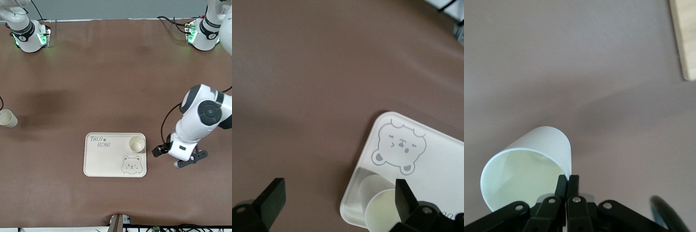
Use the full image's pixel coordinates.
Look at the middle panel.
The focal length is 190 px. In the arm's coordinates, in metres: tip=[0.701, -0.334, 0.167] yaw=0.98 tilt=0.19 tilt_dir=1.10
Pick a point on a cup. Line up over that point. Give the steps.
Cup: at (382, 212)
Spot straight below the gripper: (327, 147)
Offset right in the image ~ 0.070 m
Offset up in the image ~ -0.081 m
Image right, in the arm's axes = (cos(yaw), sin(yaw)) = (cos(0.98), sin(0.98)) = (0.557, 0.830)
Image up, in the arm's axes = (-sin(yaw), cos(yaw)) = (-0.830, 0.557)
Move = offset right * image right + offset up * image up = 0.070 * (0.557, 0.830) + (-0.081) * (-0.830, 0.557) = (0.106, 0.013) m
Goal = tip + move = (0.701, -0.334) + (0.106, 0.013) = (0.807, -0.321) m
Distance to move = sqrt(0.106**2 + 0.013**2) = 0.107 m
Lined up already (within 0.02 m)? 0.107 >= 0.02, so no
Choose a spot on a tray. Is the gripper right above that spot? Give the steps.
Tray: at (452, 165)
Spot straight below the gripper: (327, 147)
Offset right in the image ~ 0.251 m
Offset up in the image ~ -0.052 m
Image right, in the arm's axes = (cos(yaw), sin(yaw)) = (cos(0.98), sin(0.98)) = (0.557, 0.830)
Image up, in the arm's axes = (-sin(yaw), cos(yaw)) = (-0.830, 0.557)
Move = offset right * image right + offset up * image up = 0.251 * (0.557, 0.830) + (-0.052) * (-0.830, 0.557) = (0.183, 0.179) m
Goal = tip + move = (0.701, -0.334) + (0.183, 0.179) = (0.884, -0.155) m
Distance to move = sqrt(0.183**2 + 0.179**2) = 0.256 m
Lined up (within 0.02 m)? 0.256 >= 0.02, so no
